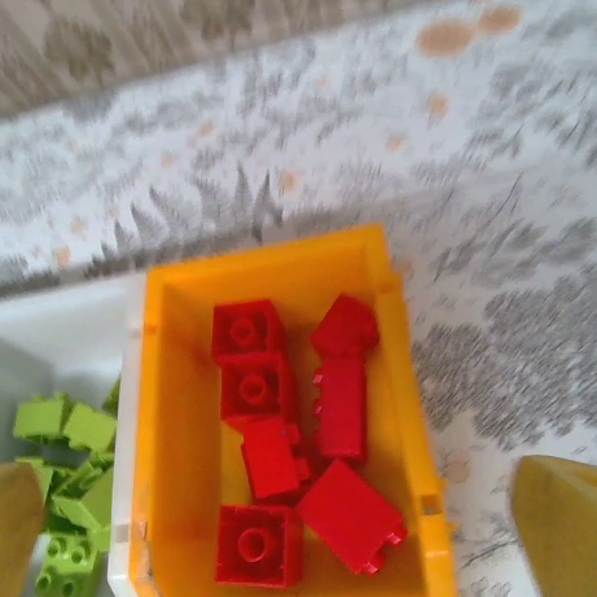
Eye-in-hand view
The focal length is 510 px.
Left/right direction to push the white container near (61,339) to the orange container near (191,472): right.
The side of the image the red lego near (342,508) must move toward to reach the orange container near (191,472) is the left.
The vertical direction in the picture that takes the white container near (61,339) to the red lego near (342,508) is down.
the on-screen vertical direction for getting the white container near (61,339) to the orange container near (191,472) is down
